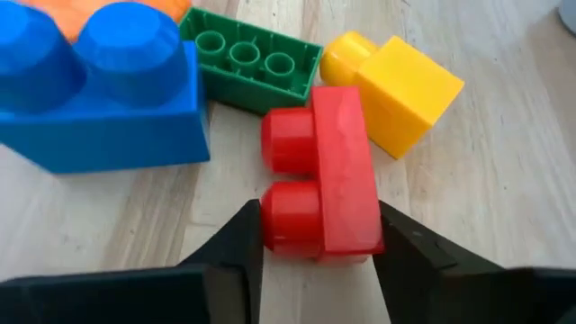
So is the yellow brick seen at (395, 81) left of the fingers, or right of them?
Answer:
right
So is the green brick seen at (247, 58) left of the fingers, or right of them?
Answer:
left
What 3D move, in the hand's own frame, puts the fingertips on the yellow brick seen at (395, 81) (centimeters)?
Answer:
right by 3.1 centimeters, up by 4.6 centimeters, forward by 2.5 centimeters
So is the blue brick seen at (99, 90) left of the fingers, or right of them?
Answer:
left
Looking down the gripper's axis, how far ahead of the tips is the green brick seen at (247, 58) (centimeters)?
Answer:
4.1 centimeters
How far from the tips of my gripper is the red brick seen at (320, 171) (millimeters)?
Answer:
21 millimeters
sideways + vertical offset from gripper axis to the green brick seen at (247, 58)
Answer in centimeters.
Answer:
left by 3.0 centimeters, up by 5.4 centimeters
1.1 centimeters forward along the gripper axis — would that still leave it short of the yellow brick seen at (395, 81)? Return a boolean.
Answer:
true
